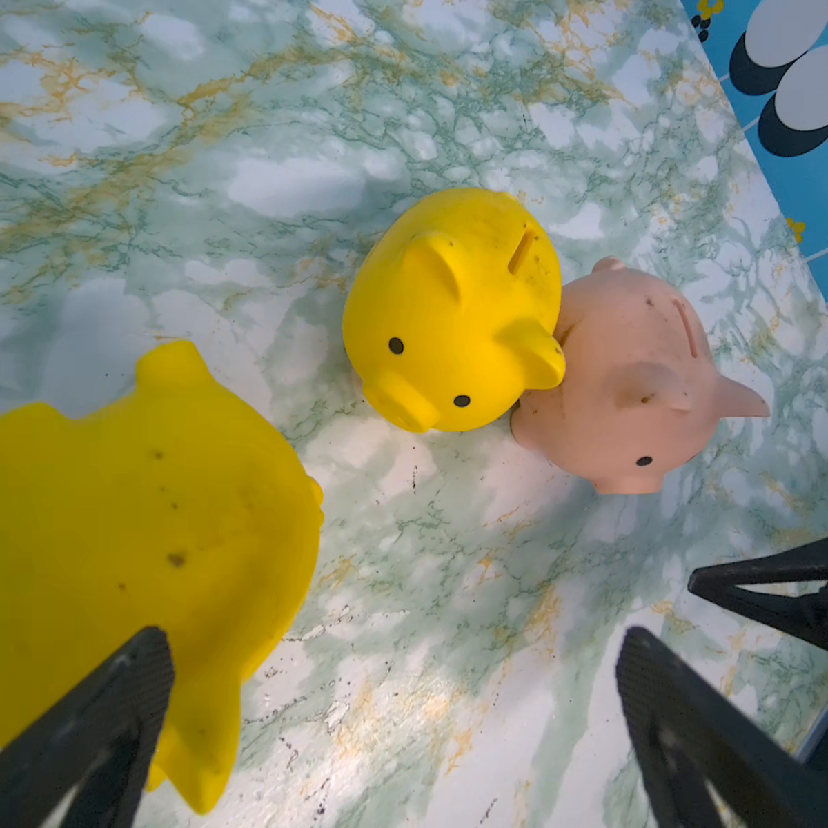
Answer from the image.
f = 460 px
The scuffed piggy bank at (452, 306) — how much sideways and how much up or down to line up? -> Move the gripper 2.7 cm right and 3.3 cm up.
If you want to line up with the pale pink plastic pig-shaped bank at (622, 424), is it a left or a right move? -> Right, as far as I can tell.
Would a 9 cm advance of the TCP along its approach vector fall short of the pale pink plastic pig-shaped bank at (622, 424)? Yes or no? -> Yes
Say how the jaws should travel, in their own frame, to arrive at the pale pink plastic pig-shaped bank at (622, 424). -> Measured from the fingertips in the gripper's own frame, the pale pink plastic pig-shaped bank at (622, 424) lies 11.5 cm right, 2.7 cm down and 13.1 cm forward.
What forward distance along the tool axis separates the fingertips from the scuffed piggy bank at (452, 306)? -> 11.7 cm.
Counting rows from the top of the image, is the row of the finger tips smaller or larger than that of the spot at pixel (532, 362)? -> The row number is larger for the finger tips.
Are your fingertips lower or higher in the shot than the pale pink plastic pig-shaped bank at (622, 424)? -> In the shot, the fingertips appear lower than the pale pink plastic pig-shaped bank at (622, 424).
